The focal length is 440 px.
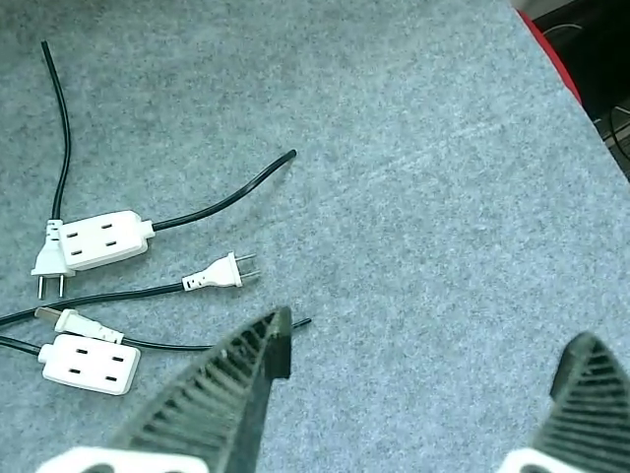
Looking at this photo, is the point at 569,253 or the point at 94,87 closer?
the point at 94,87

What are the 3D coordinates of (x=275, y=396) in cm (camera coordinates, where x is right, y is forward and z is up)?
(-3.6, 31.1, -11.1)

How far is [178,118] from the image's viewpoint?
1.115 ft

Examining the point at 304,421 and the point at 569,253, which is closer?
the point at 304,421

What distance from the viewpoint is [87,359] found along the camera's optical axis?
0.277 m

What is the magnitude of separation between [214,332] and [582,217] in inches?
12.51

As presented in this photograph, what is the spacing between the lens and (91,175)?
320 mm

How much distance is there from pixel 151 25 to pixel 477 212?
0.990ft

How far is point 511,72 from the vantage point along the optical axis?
1.319 feet

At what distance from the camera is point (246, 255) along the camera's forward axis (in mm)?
321

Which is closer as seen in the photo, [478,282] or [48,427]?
[48,427]

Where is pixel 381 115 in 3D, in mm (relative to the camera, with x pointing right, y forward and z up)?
(46, 370, 101)

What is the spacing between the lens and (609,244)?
0.382 meters

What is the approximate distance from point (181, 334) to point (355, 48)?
0.884ft

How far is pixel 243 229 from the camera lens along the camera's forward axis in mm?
331

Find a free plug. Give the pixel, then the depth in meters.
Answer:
(219, 275), 0.309 meters

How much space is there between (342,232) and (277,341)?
0.235 m

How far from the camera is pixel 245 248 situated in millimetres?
328
